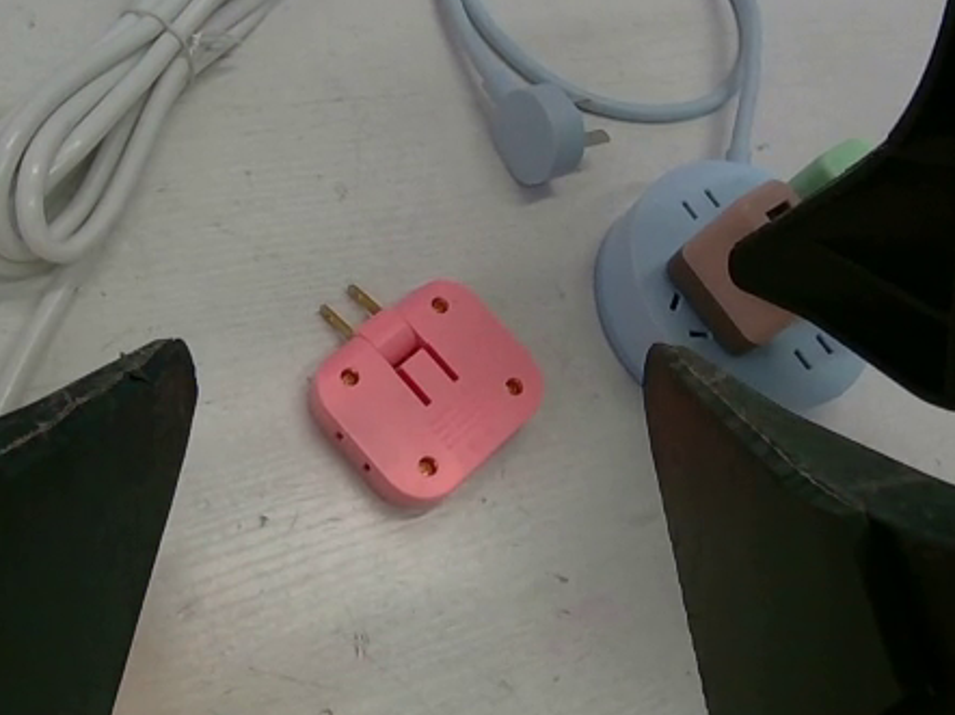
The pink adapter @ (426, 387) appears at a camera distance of 27 centimeters.
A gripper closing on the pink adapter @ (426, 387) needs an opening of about 7 centimeters.
